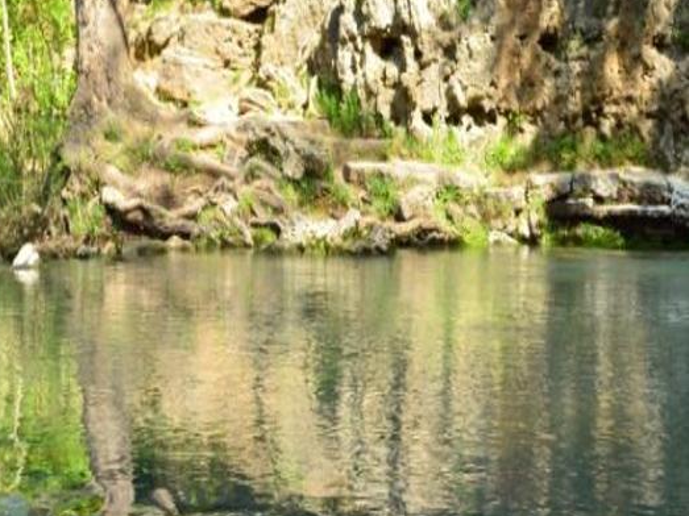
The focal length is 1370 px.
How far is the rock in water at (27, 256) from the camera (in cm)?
1399.2
